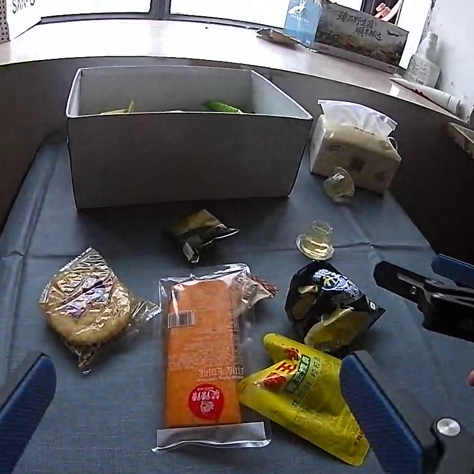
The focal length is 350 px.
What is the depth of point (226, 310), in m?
0.279
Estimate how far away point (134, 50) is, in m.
0.523
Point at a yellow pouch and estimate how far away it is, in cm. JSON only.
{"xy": [305, 402], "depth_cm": 24.4}
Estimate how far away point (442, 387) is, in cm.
27.3
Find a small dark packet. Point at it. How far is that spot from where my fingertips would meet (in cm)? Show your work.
Where the fingertips would meet: at (199, 343), depth ~ 13.1 cm
Small dark packet: at (199, 231), depth ~ 35.3 cm
Ahead = object depth - fingertip depth = 35.3 - 13.1 = 22.2 cm
Right of the fingertips ~ -0.1 cm
Down from the fingertips ~ -5.8 cm
Straight-line distance = sqrt(ahead**2 + right**2 + down**2) = sqrt(22.2**2 + (-0.1)**2 + (-5.8)**2) = 22.9 cm
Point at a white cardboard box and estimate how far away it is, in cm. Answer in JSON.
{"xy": [187, 163], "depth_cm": 39.3}
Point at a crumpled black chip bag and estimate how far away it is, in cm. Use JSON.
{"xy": [328, 306], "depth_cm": 28.8}
